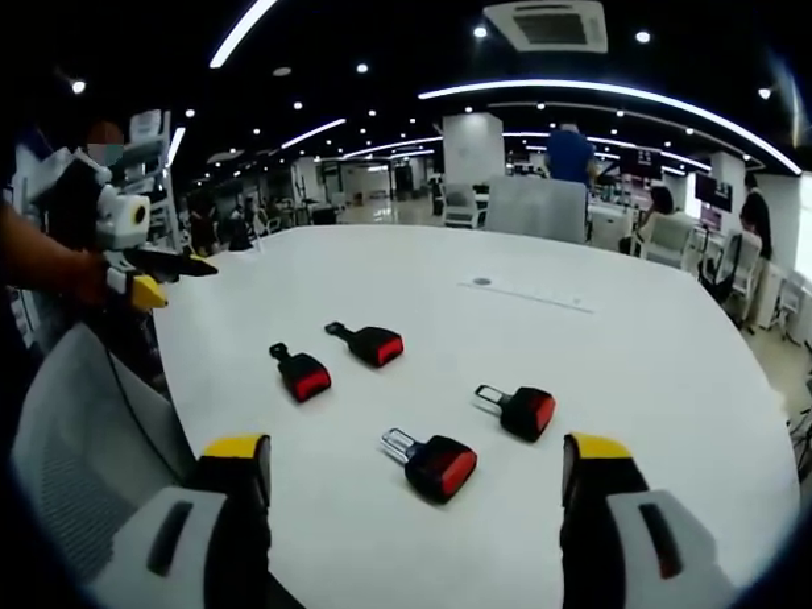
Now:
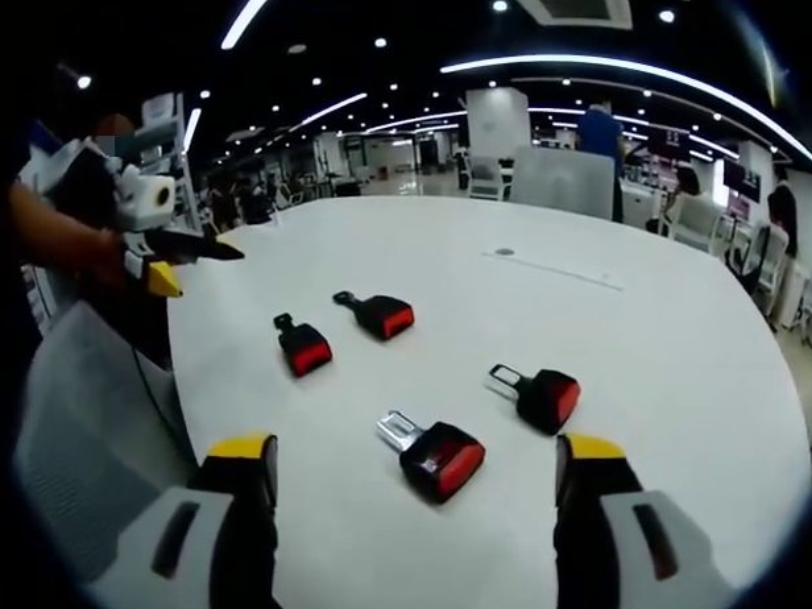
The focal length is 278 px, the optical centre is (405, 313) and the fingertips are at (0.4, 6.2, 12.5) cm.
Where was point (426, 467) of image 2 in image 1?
[429, 473]
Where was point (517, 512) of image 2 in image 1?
[509, 508]
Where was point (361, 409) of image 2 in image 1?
[363, 429]
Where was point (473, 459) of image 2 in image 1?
[468, 465]
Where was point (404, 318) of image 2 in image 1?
[394, 347]
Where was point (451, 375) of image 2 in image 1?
[440, 396]
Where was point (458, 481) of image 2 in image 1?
[457, 484]
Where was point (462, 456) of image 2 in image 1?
[458, 463]
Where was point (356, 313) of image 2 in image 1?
[349, 342]
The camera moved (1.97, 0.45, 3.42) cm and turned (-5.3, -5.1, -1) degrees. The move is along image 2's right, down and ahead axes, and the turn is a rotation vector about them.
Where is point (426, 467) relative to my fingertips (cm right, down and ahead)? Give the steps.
Same point in image 1: (429, 473)
Lens distortion: too large to triangulate
Estimated depth ~ 16.5 cm
Right of the camera ~ 1.4 cm
Down from the camera ~ 10.3 cm
Offset = (right, down, depth) - fingertips = (1.4, 10.3, 16.5) - (0.4, 6.2, 12.5) = (1.0, 4.1, 4.0) cm
Between the fingers? no
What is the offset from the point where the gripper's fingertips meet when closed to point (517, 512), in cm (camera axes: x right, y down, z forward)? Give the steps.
Same point in image 1: (509, 508)
Lens distortion: noticeable, but triangulation still works here
With the camera's turn undone = (509, 508) rotated by (5.3, 5.1, 1) degrees = (528, 480)
Parallax in y = 480 - 512 = -32 px
Pixels from centre = 480 - 313 = 167 px
Depth = (focal length * move down - pixels from centre * move ahead) / parallax = (278 * 0.45 - 167 * 3.42) / (-32) = (125.1 - 571.14) / (-32) = -446.04 / (-32) = 13.9 cm
Right of the camera ~ 7.5 cm
Down from the camera ~ 13.2 cm
Offset = (right, down, depth) - fingertips = (7.5, 13.2, 13.9) - (0.4, 6.2, 12.5) = (7.1, 7.0, 1.4) cm
Between the fingers? no
